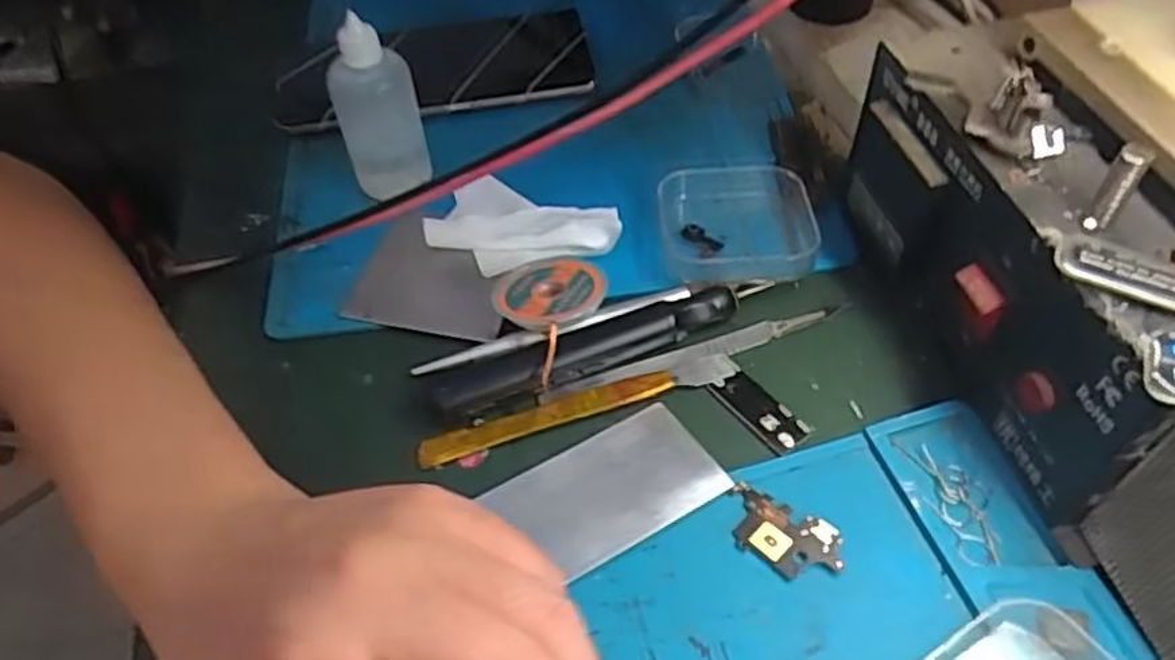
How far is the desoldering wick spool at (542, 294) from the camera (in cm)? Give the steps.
Opposite edges: (493, 306), (604, 277)
True size across the view ≈ 4.6 cm
Apparent size = √((604 − 493)² + (306 − 277)²) = 115 px
Focal length ≈ 830 px
Distance = focal length × true size ÷ apparent size = 830 × 4.6 ÷ 115 = 33.2 cm
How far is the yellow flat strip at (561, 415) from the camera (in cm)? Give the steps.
Opposite edges: (417, 457), (673, 375)
True size across the view ≈ 9.9 cm
Apparent size = √((673 − 417)² + (457 − 375)²) = 269 px
Distance = focal length × true size ÷ apparent size = 830 × 9.9 ÷ 269 = 30.5 cm
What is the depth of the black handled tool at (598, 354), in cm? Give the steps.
Opposite edges: (430, 404), (736, 302)
True size across the view ≈ 12.4 cm
Apparent size = √((736 − 430)² + (404 − 302)²) = 323 px
Distance = focal length × true size ÷ apparent size = 830 × 12.4 ÷ 323 = 31.9 cm
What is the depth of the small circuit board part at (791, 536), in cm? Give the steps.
Opposite edges: (740, 521), (844, 566)
True size across the view ≈ 3.7 cm
Apparent size = √((844 − 740)² + (566 − 521)²) = 113 px
Distance = focal length × true size ÷ apparent size = 830 × 3.7 ÷ 113 = 27.2 cm
